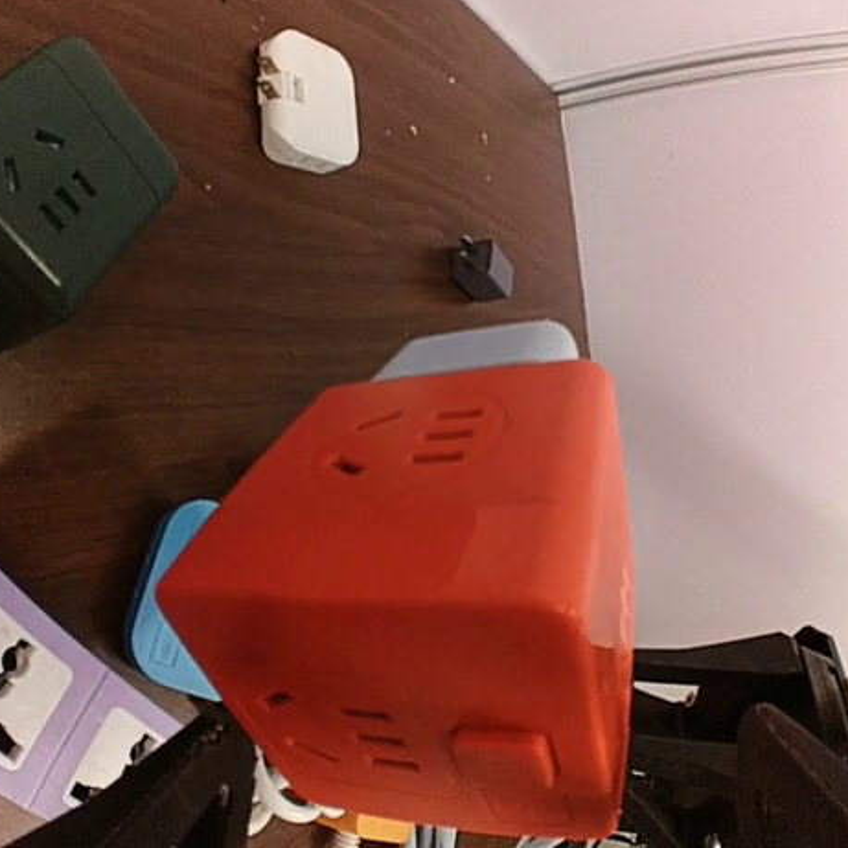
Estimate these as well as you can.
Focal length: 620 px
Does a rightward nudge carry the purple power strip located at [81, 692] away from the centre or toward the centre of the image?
Toward the centre
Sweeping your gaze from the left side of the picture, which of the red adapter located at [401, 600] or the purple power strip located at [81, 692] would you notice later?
The red adapter
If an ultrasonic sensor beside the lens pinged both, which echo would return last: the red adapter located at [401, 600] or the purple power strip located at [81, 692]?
The purple power strip
